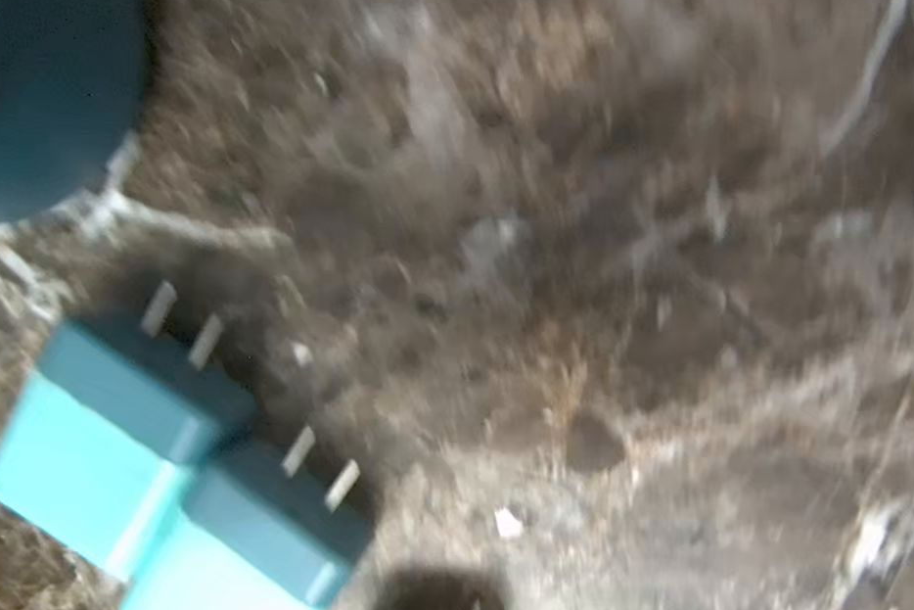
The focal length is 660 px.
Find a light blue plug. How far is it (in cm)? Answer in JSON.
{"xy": [248, 568], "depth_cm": 15.4}
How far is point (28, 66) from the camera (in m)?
0.116
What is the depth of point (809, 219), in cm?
17.0
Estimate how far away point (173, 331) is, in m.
0.175
